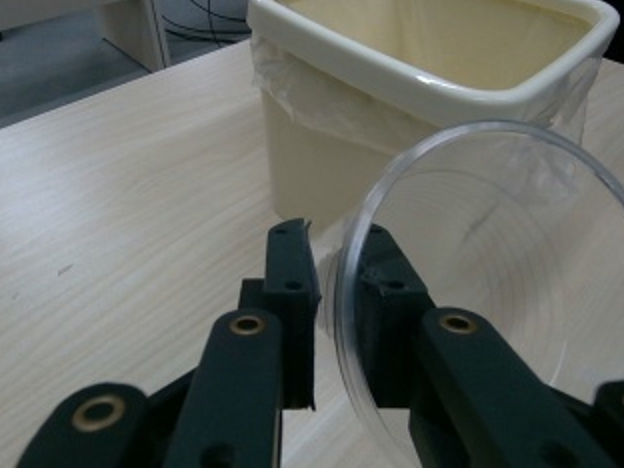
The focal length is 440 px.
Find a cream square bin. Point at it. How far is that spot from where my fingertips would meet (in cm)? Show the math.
Where the fingertips would meet: at (328, 257), depth ≈ 11.4 cm
Cream square bin: at (387, 63), depth ≈ 18.3 cm
Ahead = object depth - fingertip depth = 18.3 - 11.4 = 6.9 cm
Right of the fingertips ≈ 3.1 cm
Down from the fingertips ≈ -7.7 cm
Total distance = sqrt(ahead^2 + right^2 + down^2) = sqrt(6.9^2 + 3.1^2 + (-7.7)^2) = 10.8 cm
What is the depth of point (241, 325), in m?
0.073
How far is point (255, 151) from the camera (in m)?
0.387
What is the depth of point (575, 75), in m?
0.203
